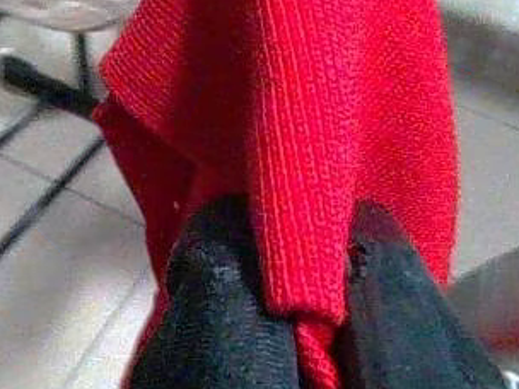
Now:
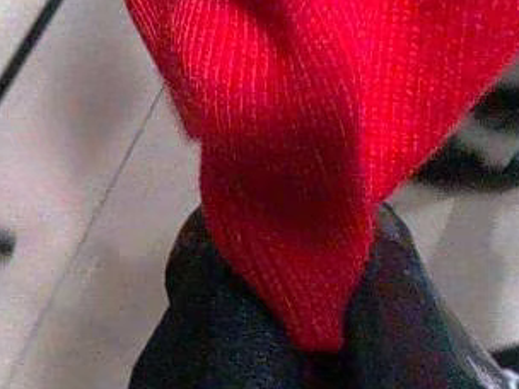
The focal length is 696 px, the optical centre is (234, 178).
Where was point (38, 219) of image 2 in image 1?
out of view
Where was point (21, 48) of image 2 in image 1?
out of view
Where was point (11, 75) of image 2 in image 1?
out of view
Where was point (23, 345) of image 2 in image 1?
out of view
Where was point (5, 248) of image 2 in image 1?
out of view
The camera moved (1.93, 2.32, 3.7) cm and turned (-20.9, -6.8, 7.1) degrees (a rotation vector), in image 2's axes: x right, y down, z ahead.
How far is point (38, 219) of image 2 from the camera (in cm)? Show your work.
Same point in image 1: out of view, so can't triangulate
Estimated depth ≈ 85.2 cm
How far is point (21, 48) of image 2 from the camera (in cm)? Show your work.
Same point in image 1: out of view, so can't triangulate
Estimated depth ≈ 91.5 cm
